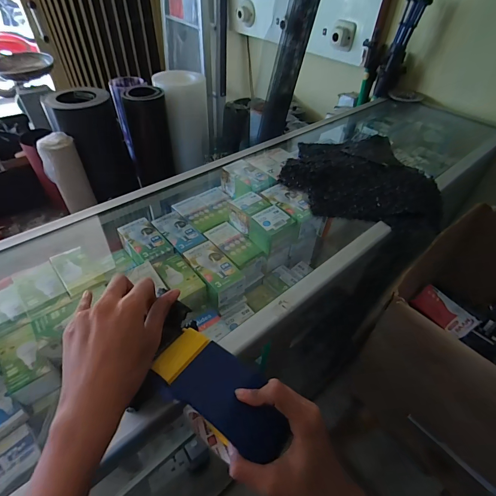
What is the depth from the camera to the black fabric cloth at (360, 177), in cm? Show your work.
Edge pixels: (278, 175), (441, 198)
Physical span parallel to the image plane ≈ 37.3 cm
Apparent span = √((441 − 278)² + (198 − 175)²) = 165 px
Focal length ≈ 300 px
Distance = focal length × physical span / apparent span = 300 × 37.3 / 165 = 67.8 cm
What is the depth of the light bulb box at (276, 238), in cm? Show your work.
Edge pixels: (257, 212), (285, 264)
Physical span parallel to the image plane ≈ 11.6 cm
Apparent span = √((285 − 257)² + (264 − 212)²) = 59 px
Distance = focal length × physical span / apparent span = 300 × 11.6 / 59 = 59.0 cm
